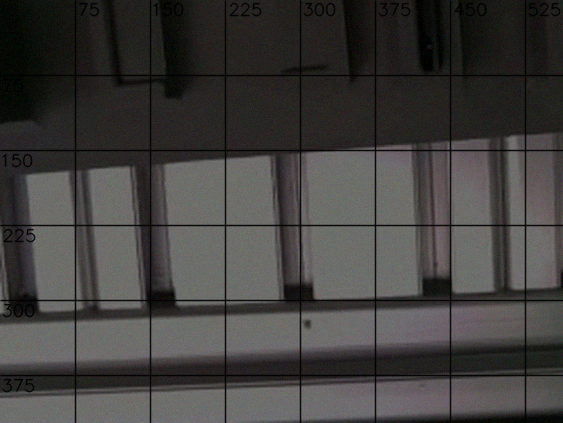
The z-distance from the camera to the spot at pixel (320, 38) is 0.21 m.
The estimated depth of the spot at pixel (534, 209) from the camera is 0.23 m.
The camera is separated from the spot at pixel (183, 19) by 0.23 m.
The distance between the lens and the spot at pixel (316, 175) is 0.23 m.
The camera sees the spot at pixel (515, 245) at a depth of 0.23 m.
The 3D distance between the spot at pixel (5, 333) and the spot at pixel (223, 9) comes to 0.11 m.
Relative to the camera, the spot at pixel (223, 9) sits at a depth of 0.23 m.
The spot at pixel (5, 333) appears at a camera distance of 0.26 m.
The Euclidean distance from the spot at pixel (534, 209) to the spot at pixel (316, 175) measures 0.06 m.
